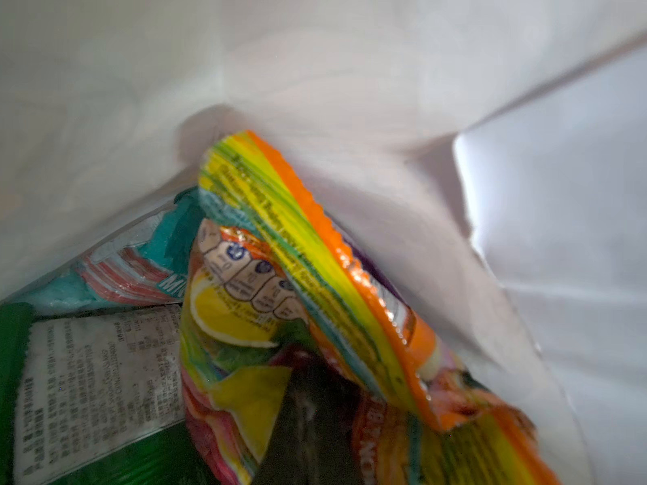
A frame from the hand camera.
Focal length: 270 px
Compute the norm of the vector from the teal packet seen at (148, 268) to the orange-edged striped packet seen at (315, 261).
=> Roughly 10.6 centimeters.
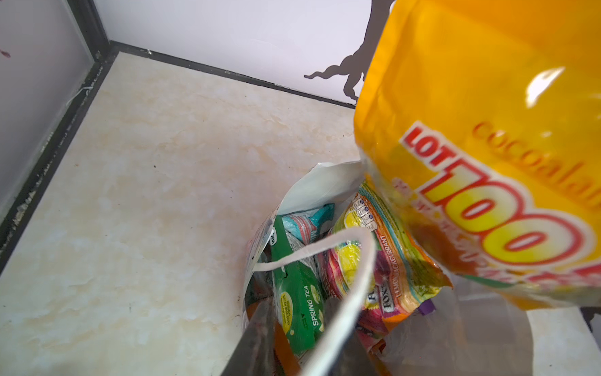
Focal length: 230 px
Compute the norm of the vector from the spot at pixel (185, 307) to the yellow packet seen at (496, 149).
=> Roughly 37.3 centimeters.
